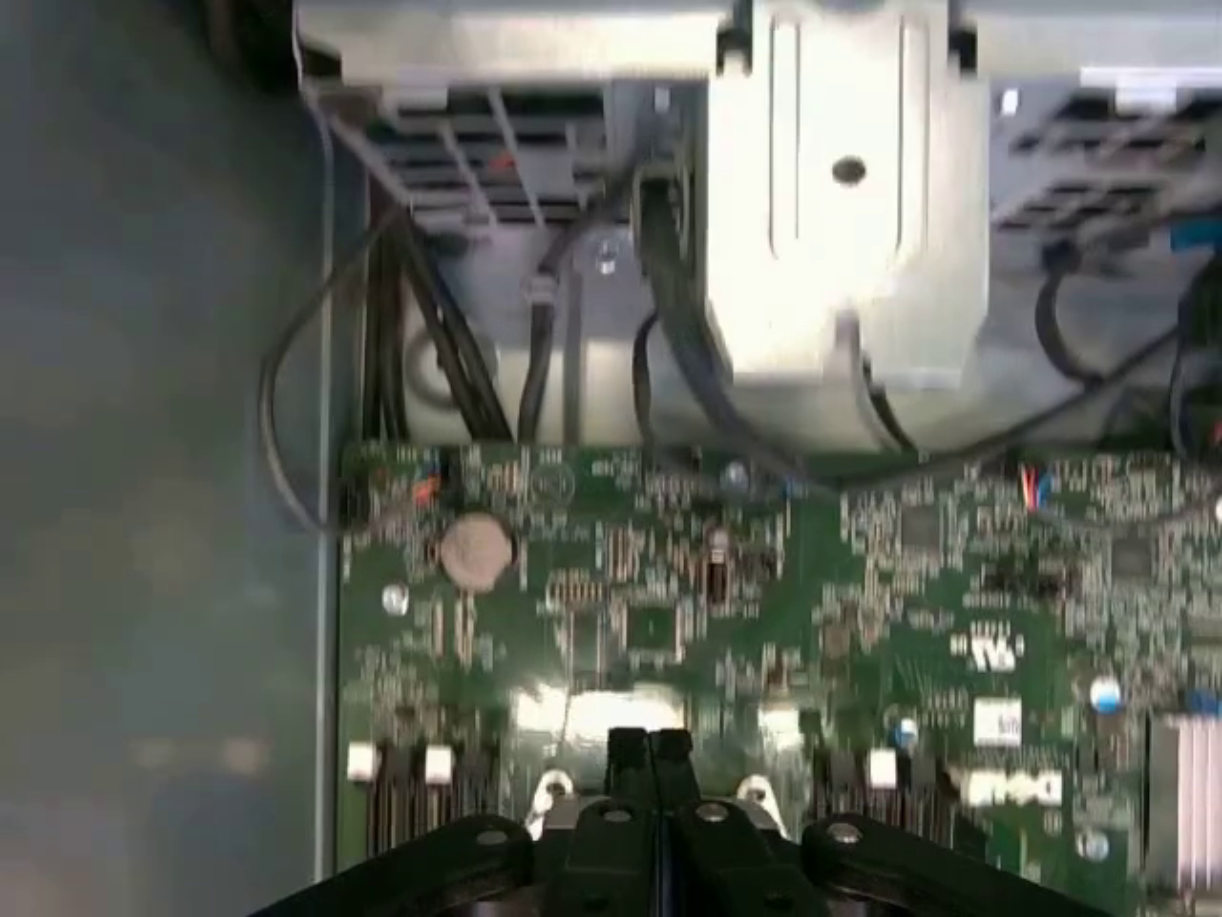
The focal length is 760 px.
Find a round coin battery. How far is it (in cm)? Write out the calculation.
Location: (480, 551)
Edge pixels: (448, 578), (504, 523)
Size in pixels = sqrt((504 - 448)**2 + (578 - 523)**2) = 78 px
Physical size ~ 2.2 cm
Depth = focal length * physical size / size in pixels = 760 * 2.2 / 78 = 21.4 cm
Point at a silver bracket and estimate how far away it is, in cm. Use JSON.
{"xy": [841, 213], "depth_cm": 12.8}
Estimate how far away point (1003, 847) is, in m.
0.207
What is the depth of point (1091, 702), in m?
0.206
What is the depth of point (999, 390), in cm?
22.0
